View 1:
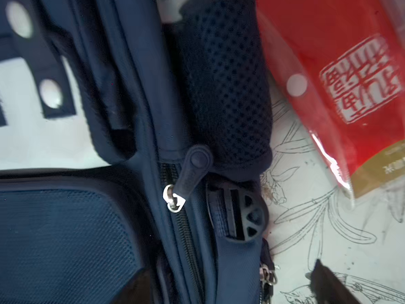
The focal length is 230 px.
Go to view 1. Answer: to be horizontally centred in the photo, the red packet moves left.
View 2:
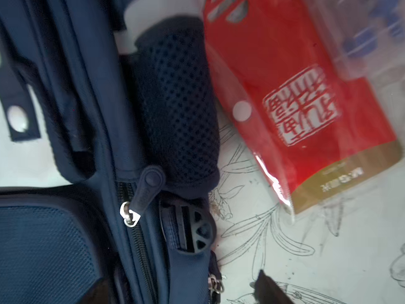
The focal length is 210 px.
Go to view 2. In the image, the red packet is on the right.
